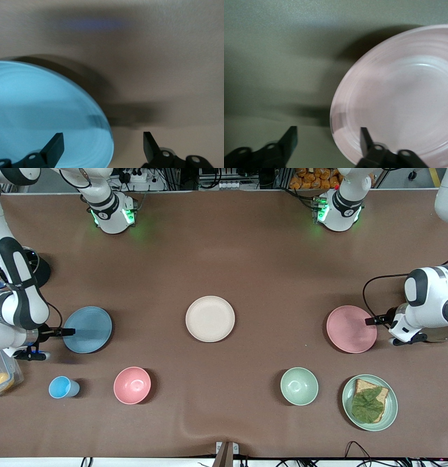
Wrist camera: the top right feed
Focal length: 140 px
(1) In gripper-forward terms, how far away is the pink plate at (399,101) from the tips, in meters? No need to be exact.
Solution: 0.01
(2) In the gripper frame, where vertically is the pink plate at (399,101) compared with the gripper's line of pointing, in meters? No need to be exact. Positive means up.
Solution: 0.04
(3) how far is the pink plate at (399,101) off the gripper centerline, left or right, in meters? No need to be exact. Use signs: + is right.
Solution: 0.09
